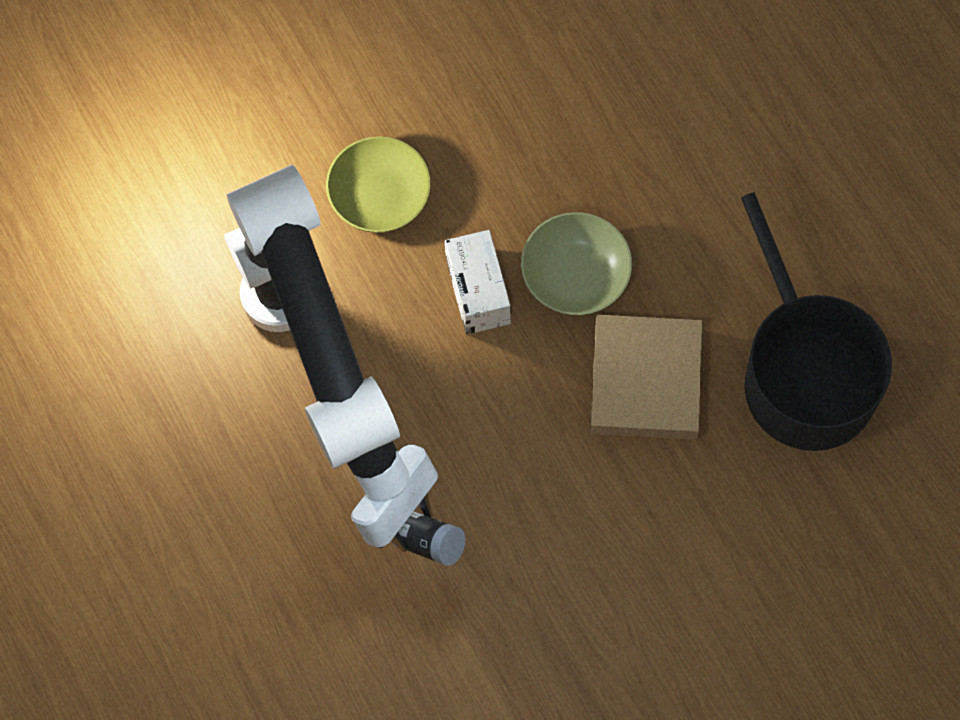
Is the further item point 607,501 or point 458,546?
point 607,501

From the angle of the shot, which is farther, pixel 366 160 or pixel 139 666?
pixel 366 160

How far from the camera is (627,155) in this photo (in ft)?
11.237

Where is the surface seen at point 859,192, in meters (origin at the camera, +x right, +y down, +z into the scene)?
(0.572, -0.252, 3.400)

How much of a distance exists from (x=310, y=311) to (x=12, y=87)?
94.0 cm

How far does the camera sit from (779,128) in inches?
135.34

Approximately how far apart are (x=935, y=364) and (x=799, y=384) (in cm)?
20.4

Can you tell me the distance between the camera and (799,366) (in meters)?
3.302

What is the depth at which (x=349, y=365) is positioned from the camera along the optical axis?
2.778 m

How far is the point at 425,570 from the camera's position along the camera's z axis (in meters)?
3.208

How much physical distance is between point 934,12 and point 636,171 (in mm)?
540

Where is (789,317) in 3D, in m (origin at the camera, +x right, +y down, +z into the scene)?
(0.449, -0.062, 3.275)

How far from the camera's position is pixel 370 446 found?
277.7 cm

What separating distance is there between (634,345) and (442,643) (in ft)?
1.687

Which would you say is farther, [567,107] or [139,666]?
[567,107]

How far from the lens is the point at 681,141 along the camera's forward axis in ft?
11.260

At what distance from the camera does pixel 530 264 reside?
3.339 meters
